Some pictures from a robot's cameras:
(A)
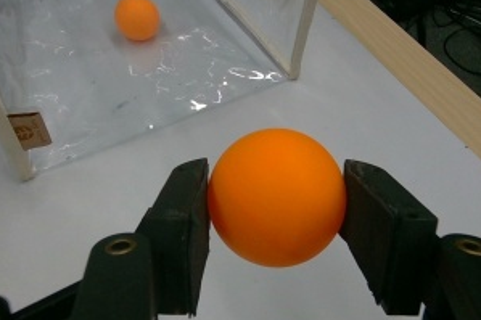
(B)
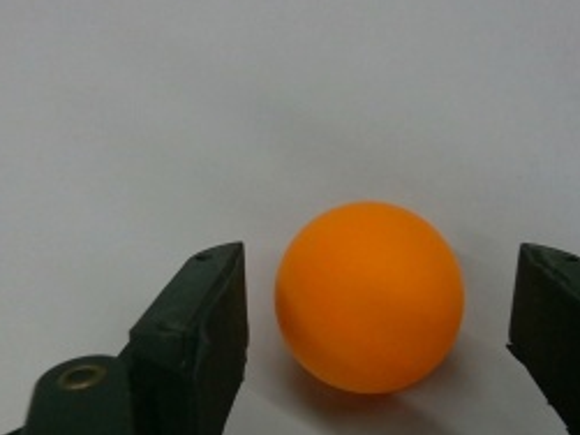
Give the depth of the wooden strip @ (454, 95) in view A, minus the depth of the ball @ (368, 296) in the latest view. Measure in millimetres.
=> 288 mm.
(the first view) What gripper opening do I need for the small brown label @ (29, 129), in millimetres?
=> 19 mm.
